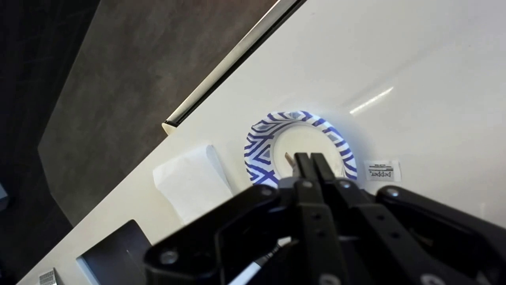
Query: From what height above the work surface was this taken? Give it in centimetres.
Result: 33.3
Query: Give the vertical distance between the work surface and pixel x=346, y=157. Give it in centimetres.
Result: 3.5
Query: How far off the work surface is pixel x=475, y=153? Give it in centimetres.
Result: 0.0
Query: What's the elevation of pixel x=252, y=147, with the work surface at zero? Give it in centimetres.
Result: 3.5
